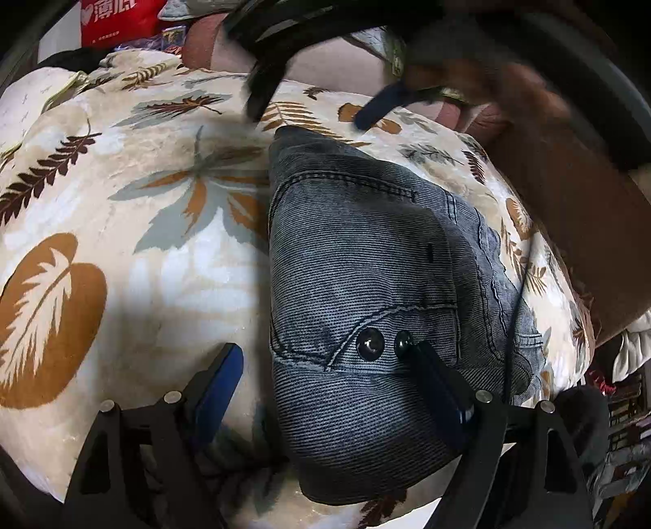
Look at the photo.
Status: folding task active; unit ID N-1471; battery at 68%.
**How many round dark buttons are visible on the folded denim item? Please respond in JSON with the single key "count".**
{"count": 2}

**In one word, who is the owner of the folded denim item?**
Unknown

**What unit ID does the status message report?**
Unit ID N-1471

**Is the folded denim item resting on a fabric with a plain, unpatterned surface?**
No, the fabric beneath the denim item is printed with leaves.

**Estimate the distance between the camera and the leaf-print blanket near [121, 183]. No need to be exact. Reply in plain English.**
Close to 143 mm.

